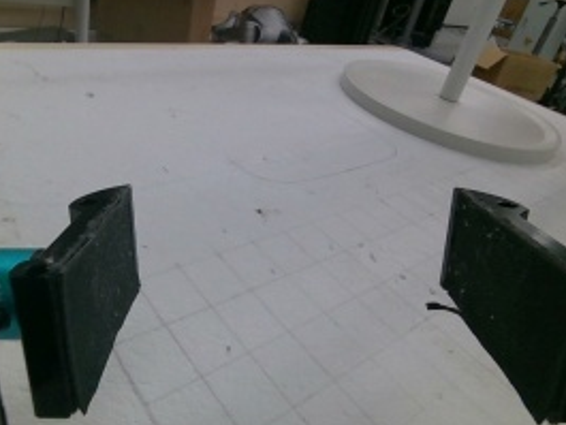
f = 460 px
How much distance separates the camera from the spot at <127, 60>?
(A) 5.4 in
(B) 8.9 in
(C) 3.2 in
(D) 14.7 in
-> D
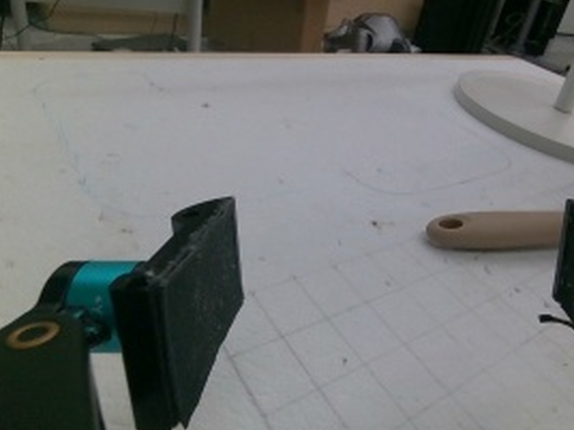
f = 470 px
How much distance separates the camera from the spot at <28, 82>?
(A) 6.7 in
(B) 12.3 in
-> B
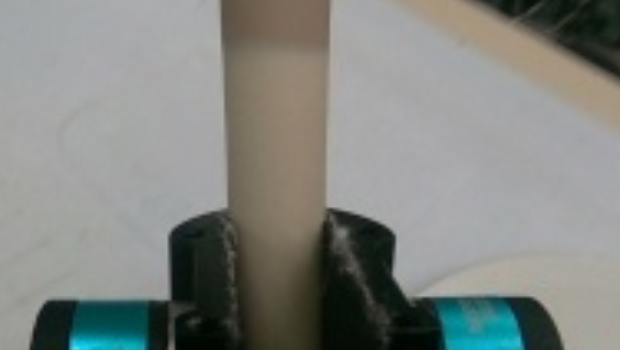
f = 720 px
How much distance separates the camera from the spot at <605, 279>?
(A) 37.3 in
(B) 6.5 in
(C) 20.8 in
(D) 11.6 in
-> D
